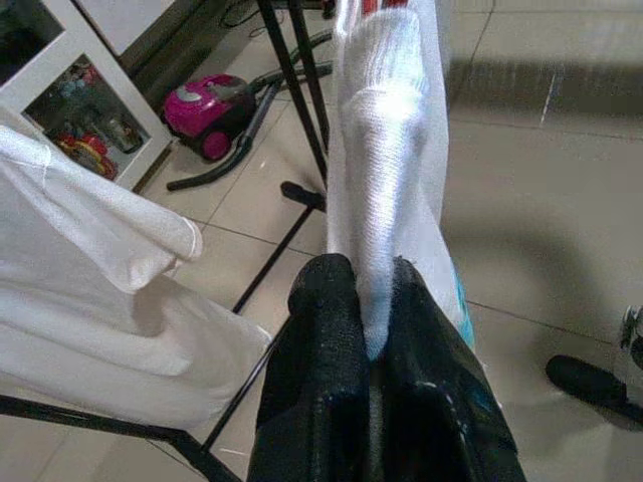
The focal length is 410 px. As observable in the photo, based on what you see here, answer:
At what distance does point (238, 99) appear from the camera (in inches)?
50.67

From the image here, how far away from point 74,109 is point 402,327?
4.290 feet

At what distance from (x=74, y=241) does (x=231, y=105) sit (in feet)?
3.139

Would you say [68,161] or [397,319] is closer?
[397,319]

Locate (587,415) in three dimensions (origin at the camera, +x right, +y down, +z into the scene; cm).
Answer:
(48.5, 31.0, 74.8)

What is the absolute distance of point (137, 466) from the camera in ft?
2.815

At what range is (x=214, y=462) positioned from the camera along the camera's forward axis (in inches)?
32.01

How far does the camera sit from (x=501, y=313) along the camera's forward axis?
87.3 cm

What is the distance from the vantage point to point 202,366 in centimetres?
73.5

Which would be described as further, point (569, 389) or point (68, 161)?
point (569, 389)

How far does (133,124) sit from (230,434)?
0.957m

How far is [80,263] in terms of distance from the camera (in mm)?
447

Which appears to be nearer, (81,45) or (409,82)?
(409,82)

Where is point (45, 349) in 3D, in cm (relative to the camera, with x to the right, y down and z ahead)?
(-36.6, 13.7, 54.0)

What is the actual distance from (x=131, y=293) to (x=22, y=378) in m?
0.237

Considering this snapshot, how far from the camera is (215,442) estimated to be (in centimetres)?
83.6

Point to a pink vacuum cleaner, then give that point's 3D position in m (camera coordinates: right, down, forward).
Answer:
[206, 105], at (-0.352, -0.422, 1.227)

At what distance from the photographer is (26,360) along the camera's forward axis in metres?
0.539
